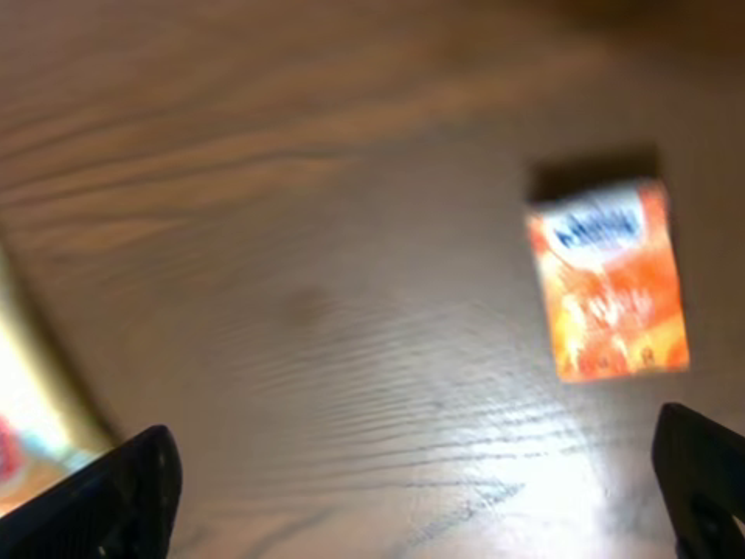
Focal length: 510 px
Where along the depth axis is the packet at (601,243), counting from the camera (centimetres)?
19.0 centimetres
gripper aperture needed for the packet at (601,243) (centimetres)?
4.9 centimetres
